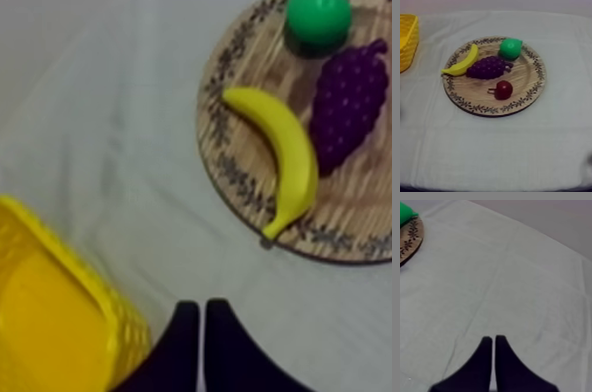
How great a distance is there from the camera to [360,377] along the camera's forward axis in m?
0.355

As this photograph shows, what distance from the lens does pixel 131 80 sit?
0.535 metres

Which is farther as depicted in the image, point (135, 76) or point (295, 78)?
point (135, 76)

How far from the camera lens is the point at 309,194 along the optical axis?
0.392 m

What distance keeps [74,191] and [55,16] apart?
0.235m

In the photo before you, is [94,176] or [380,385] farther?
[94,176]

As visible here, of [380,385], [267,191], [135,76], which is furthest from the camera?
[135,76]

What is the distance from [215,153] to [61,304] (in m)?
0.232

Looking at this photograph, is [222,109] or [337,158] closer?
[337,158]

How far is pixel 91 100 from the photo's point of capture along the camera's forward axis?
550mm

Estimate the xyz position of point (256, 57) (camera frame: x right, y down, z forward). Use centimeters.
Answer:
(6.6, -14.9, 47.2)

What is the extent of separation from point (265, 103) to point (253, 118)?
2.1 centimetres

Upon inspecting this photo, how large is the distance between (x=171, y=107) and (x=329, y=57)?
0.598 feet

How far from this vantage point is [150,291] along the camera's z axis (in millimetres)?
450

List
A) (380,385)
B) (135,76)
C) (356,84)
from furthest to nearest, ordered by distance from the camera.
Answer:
1. (135,76)
2. (356,84)
3. (380,385)

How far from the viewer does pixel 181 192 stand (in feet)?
1.534

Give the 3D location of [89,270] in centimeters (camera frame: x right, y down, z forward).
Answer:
(-8.6, 6.0, 35.6)

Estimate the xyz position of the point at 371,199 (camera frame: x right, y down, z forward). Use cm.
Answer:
(16.0, 0.3, 39.2)

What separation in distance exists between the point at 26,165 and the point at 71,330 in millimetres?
231

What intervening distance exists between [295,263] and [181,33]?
307mm

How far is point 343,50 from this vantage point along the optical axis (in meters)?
0.406

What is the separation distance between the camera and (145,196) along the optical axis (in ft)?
1.583

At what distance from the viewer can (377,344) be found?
1.175ft
